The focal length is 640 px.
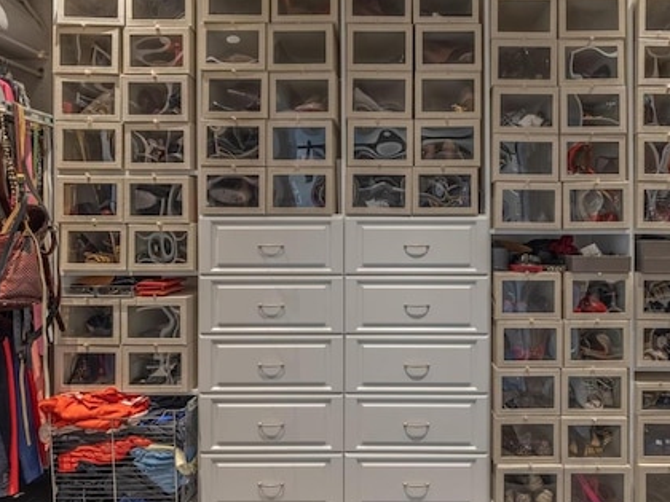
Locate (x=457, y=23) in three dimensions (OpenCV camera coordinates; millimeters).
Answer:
(494, -924, 2508)

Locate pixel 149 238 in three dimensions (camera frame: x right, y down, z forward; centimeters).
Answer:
(-74, -5, 267)

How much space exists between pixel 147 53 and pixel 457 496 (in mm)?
2178

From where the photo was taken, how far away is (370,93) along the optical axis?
262 cm

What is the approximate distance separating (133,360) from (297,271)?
2.49 ft

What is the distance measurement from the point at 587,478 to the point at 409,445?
734mm

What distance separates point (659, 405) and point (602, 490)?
414mm

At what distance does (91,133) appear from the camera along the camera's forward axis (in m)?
2.69

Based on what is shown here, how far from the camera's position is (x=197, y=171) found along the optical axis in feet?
8.71

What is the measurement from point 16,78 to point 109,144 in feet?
2.30

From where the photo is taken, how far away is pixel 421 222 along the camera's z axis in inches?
99.8

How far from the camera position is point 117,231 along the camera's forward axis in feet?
8.79

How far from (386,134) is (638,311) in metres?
1.24

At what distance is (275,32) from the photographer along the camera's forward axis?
8.48 feet

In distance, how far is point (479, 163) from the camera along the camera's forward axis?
2.51 metres

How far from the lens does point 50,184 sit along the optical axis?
8.98 feet

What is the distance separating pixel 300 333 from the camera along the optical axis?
8.53 feet

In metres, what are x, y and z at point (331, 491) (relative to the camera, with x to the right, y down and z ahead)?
(-0.01, 0.96, 2.60)
